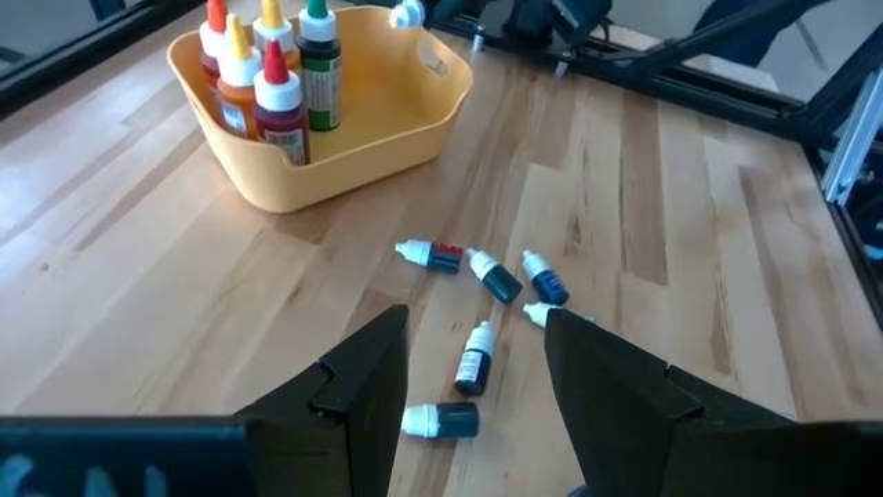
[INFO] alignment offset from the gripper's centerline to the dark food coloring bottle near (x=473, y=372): right 0.7 centimetres and down 10.5 centimetres
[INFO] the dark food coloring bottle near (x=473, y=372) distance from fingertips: 16.9 centimetres
